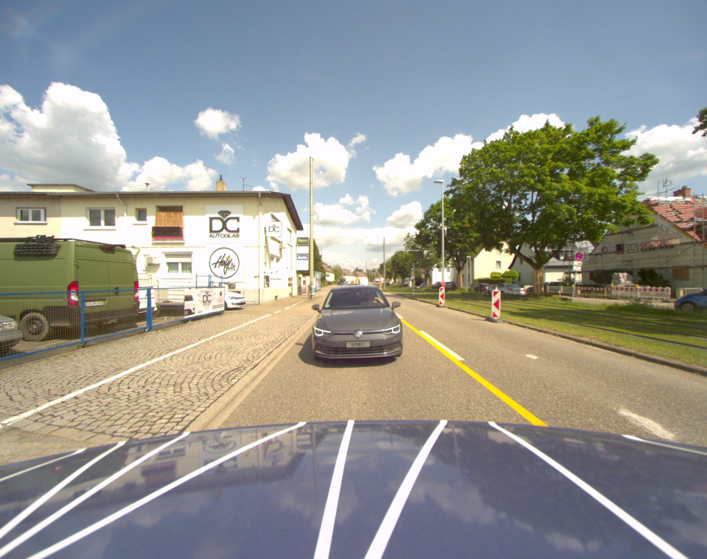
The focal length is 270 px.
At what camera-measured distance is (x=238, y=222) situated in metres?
17.7

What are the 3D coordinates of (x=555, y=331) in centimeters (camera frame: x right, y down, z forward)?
(631, 165, 861)

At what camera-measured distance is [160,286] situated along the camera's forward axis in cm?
1784

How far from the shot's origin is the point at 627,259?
29.4 m

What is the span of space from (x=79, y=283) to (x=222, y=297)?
221 inches

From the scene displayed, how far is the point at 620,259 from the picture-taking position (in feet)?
99.0

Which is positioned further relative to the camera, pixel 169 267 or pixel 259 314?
pixel 169 267

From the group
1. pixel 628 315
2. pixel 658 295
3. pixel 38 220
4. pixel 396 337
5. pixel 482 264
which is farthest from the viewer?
pixel 482 264

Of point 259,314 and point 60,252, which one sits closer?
point 60,252

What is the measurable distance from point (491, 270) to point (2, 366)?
66005 millimetres

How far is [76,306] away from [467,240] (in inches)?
1437

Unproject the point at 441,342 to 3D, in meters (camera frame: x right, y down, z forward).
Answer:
(2.31, 1.65, 7.20)

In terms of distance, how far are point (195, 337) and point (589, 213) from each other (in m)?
26.6

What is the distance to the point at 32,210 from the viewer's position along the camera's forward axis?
18.0m

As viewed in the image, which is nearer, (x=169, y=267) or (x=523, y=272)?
(x=169, y=267)

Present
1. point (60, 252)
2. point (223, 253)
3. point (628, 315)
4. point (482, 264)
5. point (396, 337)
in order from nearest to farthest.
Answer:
point (396, 337)
point (60, 252)
point (628, 315)
point (223, 253)
point (482, 264)

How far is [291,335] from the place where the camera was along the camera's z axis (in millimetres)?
8486

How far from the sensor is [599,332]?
878cm

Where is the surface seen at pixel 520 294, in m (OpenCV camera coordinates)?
(16.29, 1.47, 26.94)

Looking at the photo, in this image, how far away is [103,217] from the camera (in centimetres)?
1798

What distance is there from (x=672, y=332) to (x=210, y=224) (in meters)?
22.2

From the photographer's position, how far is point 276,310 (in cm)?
1565

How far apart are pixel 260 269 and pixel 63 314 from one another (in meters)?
12.3
